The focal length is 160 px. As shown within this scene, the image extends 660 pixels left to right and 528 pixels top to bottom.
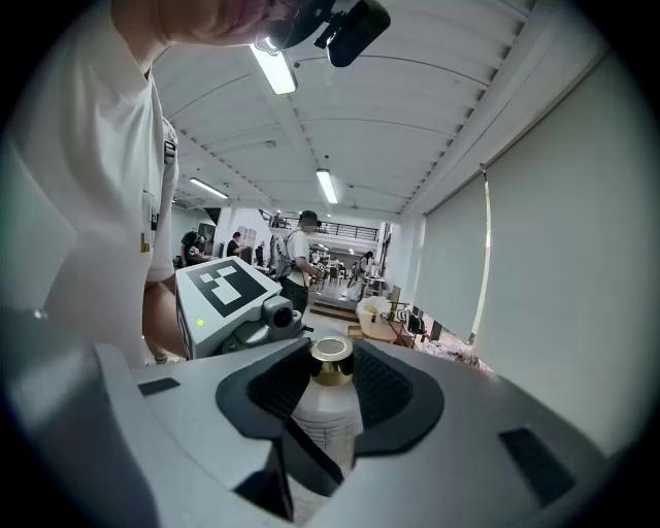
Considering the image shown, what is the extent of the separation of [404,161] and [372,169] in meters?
0.570

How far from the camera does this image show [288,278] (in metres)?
1.539

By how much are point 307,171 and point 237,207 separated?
11.543ft

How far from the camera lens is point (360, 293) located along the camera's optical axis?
4.558 m

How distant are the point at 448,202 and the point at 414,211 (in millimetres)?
1095

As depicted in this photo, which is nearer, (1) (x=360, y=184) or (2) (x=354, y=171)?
(2) (x=354, y=171)

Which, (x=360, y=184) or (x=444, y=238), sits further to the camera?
(x=360, y=184)

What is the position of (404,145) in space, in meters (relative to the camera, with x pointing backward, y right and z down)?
(-1.643, 0.936, -1.518)

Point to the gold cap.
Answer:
(332, 356)

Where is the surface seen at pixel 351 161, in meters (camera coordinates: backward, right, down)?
(-2.234, 0.291, -1.620)

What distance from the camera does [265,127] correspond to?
5.287 ft

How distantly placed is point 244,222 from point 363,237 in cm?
471.3

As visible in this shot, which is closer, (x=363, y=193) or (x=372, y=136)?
(x=372, y=136)

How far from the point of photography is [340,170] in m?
2.545

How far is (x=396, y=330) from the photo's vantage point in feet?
7.270

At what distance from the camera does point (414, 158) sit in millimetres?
1834

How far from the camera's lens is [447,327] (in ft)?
5.322

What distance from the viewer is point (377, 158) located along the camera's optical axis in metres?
2.035
